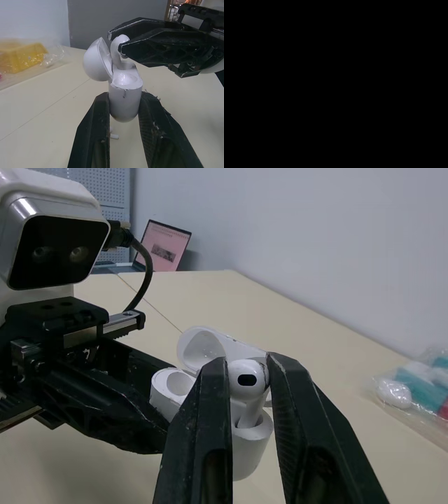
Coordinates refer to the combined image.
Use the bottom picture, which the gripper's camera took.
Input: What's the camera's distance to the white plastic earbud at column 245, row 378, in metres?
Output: Close to 0.093 m.
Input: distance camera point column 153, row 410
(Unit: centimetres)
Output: Its depth is about 10.0 cm.
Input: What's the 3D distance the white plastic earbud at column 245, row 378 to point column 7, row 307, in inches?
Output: About 4.4 in.
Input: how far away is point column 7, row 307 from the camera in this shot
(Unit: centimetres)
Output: Roughly 12.1 cm from the viewpoint.
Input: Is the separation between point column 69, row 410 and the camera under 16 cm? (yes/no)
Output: yes
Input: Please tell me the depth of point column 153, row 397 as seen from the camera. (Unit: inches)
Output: About 4.1 in from the camera.
